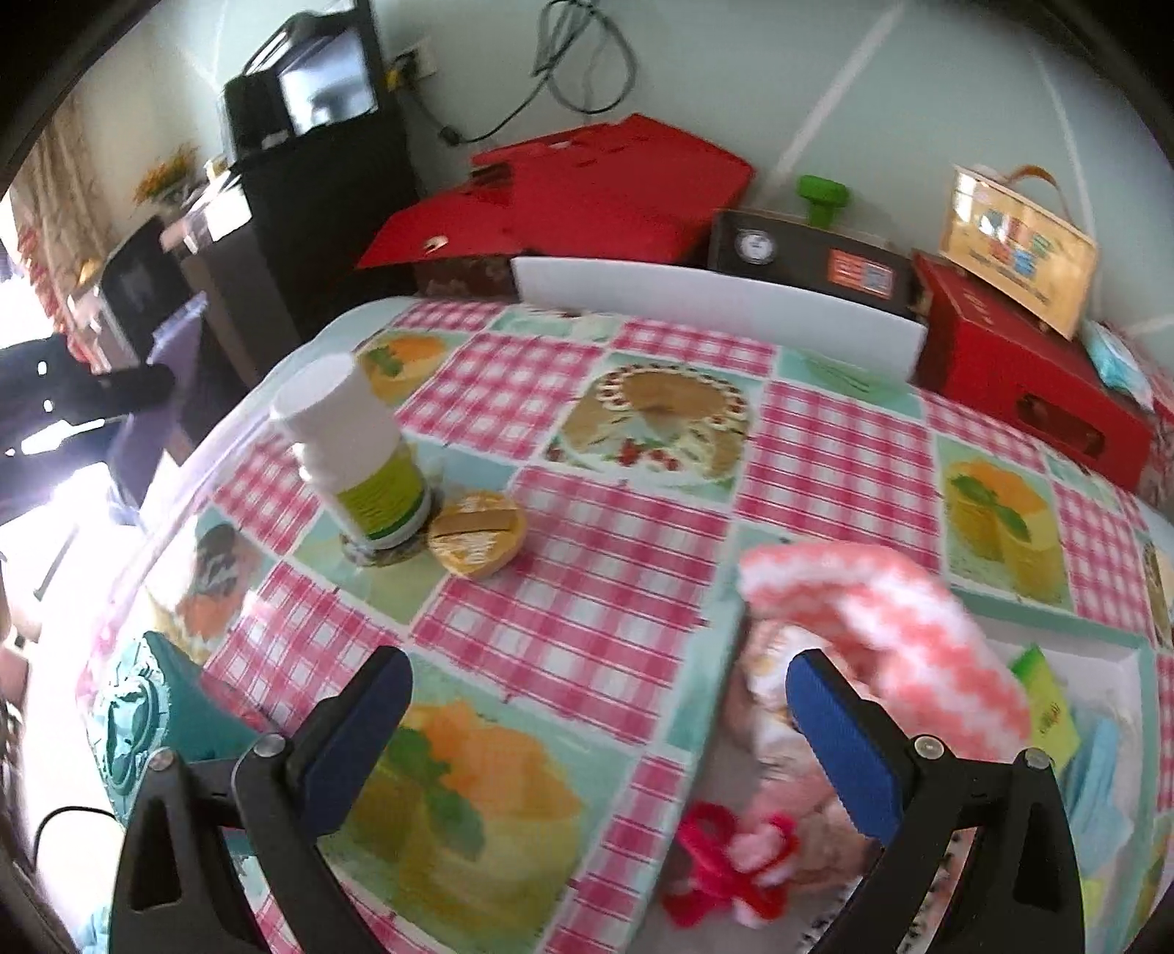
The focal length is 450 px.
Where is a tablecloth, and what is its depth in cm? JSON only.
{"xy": [587, 587], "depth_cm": 21.3}
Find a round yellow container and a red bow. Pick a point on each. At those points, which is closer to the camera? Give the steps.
Round yellow container: pixel (478, 539), depth ≈ 21.7 cm
Red bow: pixel (734, 865), depth ≈ 10.0 cm
Compare the depths: 10.0 < 21.7
Closer: red bow
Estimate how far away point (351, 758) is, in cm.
7.1
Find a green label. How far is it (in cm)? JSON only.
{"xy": [384, 499], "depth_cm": 21.3}
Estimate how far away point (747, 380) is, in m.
0.293
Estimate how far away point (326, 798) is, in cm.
5.9
